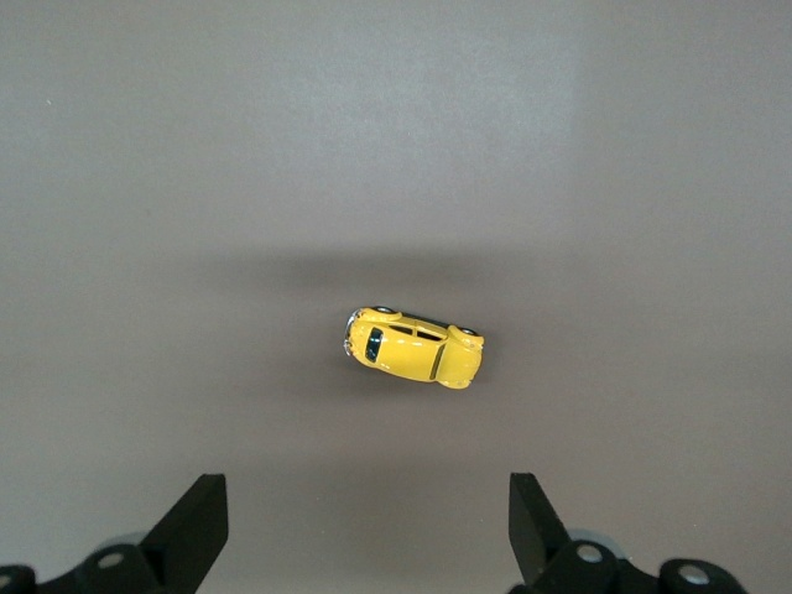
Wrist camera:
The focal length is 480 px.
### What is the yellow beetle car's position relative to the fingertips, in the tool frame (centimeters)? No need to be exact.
1 cm right, then 1 cm up, then 19 cm forward

